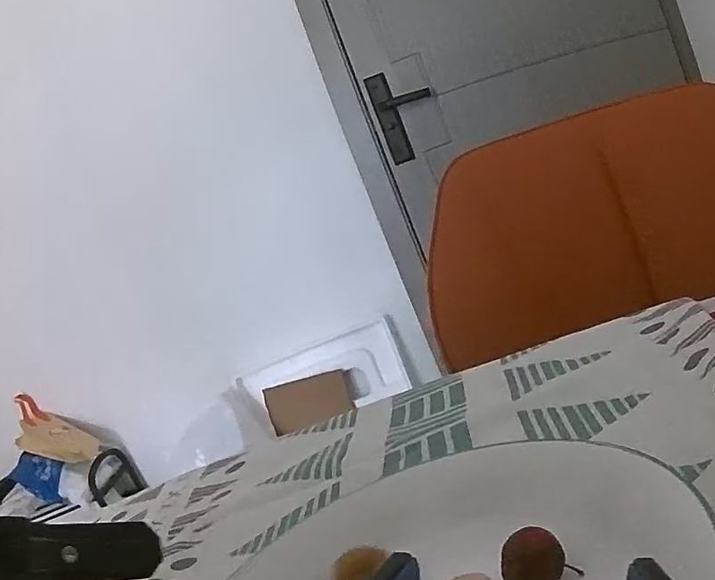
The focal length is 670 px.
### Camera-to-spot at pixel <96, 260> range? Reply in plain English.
It's roughly 1.82 m from the lens.

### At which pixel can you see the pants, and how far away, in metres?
I can't tell, because I don't see any pants.

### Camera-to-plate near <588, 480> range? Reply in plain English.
0.23 m.

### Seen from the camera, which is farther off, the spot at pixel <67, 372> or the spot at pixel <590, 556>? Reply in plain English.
The spot at pixel <67, 372>, it's more distant.

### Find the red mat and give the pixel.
I don't see any red mat in this image.

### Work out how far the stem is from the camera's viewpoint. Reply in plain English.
The camera is 0.21 m from the stem.

